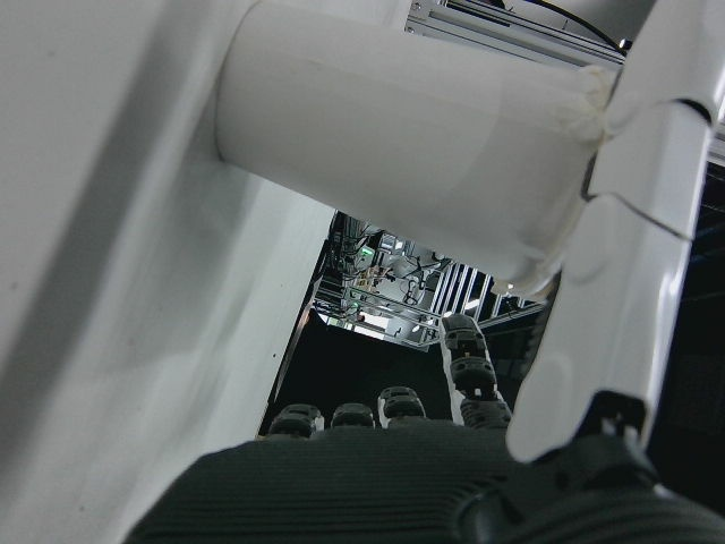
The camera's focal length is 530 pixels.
The distance between the lens and the spot at pixel x=570, y=255 is 8.4 cm.
distance from the spot at pixel x=105, y=268 to the spot at pixel x=256, y=354 is roughly 26.6 cm
The straight-line distance between the spot at pixel x=460, y=430 and the spot at pixel x=58, y=238 is 8.9 cm.
In this image, the depth of the spot at pixel x=340, y=133 is roughly 15.2 cm.
Of the spot at pixel x=460, y=430 and the spot at pixel x=105, y=268, the more remote from the camera is the spot at pixel x=105, y=268.
Along the camera's viewing axis, the spot at pixel x=256, y=354 is 38.8 cm out.
